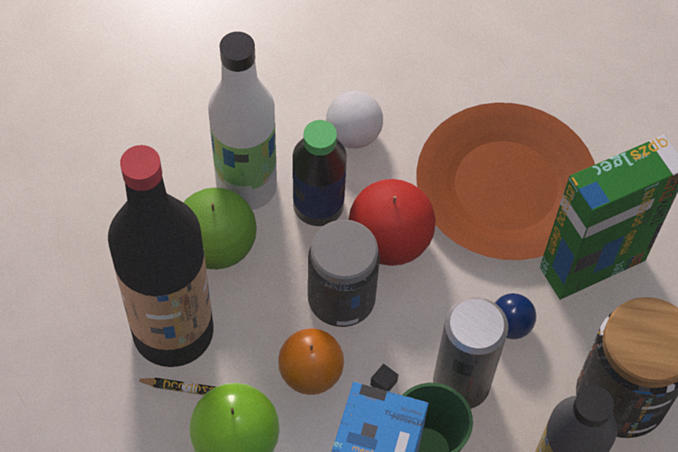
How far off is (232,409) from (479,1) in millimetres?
560

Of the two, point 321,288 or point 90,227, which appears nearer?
point 321,288

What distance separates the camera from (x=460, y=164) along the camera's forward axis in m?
1.40

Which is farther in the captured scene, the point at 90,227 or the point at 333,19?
the point at 333,19

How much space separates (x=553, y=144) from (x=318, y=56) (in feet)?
0.85

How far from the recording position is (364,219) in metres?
1.30

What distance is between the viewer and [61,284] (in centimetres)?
133.0

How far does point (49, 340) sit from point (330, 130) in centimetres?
32.5

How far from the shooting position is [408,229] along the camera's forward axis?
128.9 centimetres

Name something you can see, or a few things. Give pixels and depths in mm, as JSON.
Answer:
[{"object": "can", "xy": [471, 348], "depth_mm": 1163}]

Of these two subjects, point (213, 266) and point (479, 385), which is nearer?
point (479, 385)

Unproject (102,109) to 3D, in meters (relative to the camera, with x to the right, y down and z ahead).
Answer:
(-0.240, -0.119, 1.425)

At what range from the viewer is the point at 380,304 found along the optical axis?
1327 mm

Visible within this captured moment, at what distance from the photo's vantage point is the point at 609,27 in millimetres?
1489

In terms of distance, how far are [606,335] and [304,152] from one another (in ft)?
1.04

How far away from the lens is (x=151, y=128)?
4.645 feet

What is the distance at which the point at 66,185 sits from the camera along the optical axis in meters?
1.38

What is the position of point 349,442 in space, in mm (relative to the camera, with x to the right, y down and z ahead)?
(8, 161, 1042)
